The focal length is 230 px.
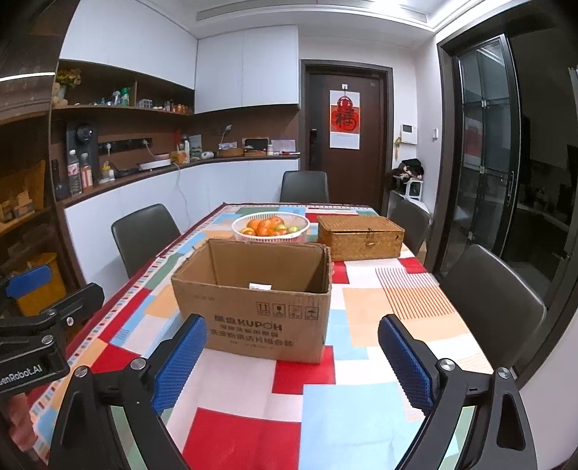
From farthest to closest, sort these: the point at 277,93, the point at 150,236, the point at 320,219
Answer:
the point at 277,93 → the point at 150,236 → the point at 320,219

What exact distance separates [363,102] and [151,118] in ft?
7.10

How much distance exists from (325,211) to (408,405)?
998 mm

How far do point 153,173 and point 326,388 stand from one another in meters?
1.54

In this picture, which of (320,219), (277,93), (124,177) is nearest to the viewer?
(320,219)

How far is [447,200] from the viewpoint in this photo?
164.4 centimetres

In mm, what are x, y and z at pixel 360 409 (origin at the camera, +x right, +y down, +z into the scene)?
(100, 244, 246)

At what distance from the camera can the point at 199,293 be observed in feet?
0.99

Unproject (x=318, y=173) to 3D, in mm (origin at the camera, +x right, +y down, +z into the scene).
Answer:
(242, -510, 1865)

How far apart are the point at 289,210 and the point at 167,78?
156.6cm

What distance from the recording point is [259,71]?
5.637 ft

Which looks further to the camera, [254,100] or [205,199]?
[205,199]

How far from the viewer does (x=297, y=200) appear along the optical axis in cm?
183.8

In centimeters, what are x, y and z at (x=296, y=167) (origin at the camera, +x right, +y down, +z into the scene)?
(6.5, -62.1, 204.8)

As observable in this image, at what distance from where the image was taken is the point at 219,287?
0.954ft

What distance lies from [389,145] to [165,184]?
7.003ft

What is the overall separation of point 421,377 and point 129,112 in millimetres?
1959

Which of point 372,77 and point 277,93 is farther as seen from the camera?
point 372,77

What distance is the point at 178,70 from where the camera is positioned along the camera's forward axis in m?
1.48

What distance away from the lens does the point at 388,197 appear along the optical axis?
7.735ft

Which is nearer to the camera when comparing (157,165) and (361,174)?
(157,165)

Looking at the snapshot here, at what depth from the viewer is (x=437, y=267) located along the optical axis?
6.083 feet

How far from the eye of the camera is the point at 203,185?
2076 mm
